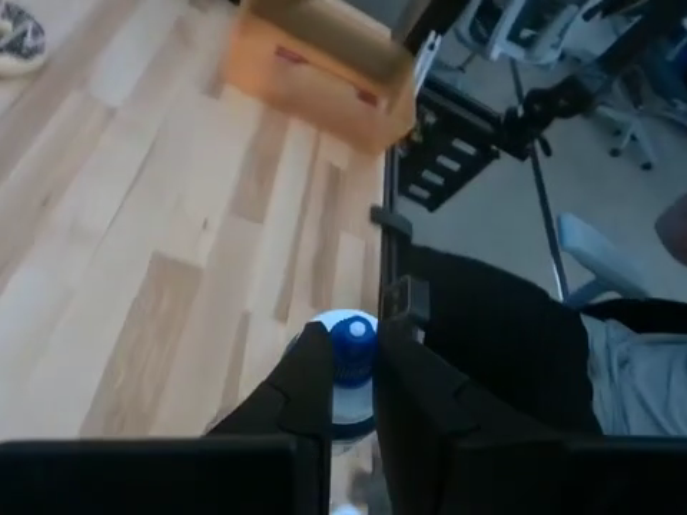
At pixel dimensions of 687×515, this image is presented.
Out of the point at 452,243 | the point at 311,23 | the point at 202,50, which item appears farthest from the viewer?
the point at 452,243

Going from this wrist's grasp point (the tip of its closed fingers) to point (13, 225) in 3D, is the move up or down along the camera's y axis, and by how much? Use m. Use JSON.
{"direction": "up", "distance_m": 0.046}

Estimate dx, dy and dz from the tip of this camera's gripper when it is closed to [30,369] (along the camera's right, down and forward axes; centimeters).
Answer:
(-22.2, 5.9, 19.8)

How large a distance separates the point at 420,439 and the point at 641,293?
43.26 inches

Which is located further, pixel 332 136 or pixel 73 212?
pixel 332 136

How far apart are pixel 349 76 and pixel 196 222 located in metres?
0.381

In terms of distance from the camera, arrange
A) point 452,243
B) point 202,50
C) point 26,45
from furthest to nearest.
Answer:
1. point 452,243
2. point 202,50
3. point 26,45

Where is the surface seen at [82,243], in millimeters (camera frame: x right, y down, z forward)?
(-219, -11, 372)

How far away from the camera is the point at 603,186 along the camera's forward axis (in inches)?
131.57

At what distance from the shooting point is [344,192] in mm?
572

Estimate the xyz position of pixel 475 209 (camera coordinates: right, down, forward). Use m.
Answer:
(0.663, -0.242, 2.397)

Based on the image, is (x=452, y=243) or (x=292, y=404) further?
(x=452, y=243)

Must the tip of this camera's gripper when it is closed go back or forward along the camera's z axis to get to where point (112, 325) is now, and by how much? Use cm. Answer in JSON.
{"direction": "forward", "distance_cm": 24.2}

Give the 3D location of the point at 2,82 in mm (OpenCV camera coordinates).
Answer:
(-319, -164, 409)

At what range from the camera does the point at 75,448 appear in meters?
0.033

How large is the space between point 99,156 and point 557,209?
2.817 meters

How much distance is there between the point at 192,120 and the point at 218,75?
96 millimetres

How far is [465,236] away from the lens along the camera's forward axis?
223.2 centimetres

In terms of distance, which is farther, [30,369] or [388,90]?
[388,90]

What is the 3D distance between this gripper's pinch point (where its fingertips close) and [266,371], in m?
0.308

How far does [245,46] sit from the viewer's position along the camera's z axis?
0.522m

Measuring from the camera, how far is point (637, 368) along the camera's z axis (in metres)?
0.835

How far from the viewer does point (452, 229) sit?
2.205 metres

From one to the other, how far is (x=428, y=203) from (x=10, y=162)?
2.374 ft

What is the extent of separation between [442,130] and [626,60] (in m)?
0.279

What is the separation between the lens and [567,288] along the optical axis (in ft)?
8.021

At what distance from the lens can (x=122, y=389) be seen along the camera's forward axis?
33.2 cm
